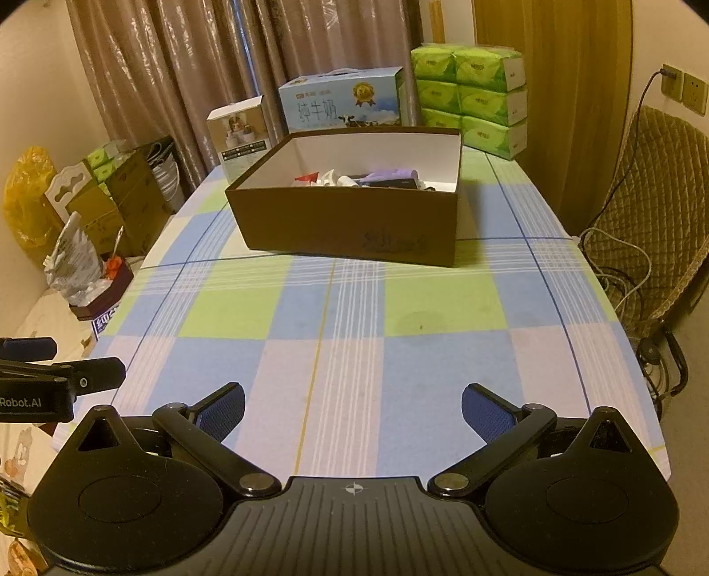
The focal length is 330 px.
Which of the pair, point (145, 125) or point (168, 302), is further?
point (145, 125)

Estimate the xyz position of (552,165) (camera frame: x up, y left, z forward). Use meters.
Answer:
(0.371, -0.586, 0.813)

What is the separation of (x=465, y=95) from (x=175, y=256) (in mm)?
707

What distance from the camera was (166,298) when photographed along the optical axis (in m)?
0.498

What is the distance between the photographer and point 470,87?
60.5 centimetres

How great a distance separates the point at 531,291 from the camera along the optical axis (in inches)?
15.44

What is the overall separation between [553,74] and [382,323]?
0.811 metres

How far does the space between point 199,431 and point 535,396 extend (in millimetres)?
322

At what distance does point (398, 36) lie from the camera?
1.203 m

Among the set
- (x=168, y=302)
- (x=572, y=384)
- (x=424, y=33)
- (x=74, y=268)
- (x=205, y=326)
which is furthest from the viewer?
(x=424, y=33)

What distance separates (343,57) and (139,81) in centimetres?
113.2

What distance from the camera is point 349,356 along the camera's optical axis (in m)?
0.367

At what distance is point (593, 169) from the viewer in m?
0.798

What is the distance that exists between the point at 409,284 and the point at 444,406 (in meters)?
0.179

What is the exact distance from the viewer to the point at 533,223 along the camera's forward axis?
493 millimetres

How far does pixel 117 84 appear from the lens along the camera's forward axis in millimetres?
1279

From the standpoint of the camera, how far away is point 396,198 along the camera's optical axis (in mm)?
394

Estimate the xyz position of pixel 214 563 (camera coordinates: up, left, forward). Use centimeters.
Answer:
(-3.9, 2.0, 3.2)

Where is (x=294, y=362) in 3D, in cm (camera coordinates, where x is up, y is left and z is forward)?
(-8.5, 6.9, 37.1)

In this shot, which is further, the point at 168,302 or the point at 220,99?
the point at 220,99

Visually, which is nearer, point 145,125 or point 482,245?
point 482,245

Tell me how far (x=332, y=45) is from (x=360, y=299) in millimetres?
1385

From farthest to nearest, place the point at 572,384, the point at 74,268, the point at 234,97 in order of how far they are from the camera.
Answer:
the point at 234,97 > the point at 74,268 > the point at 572,384
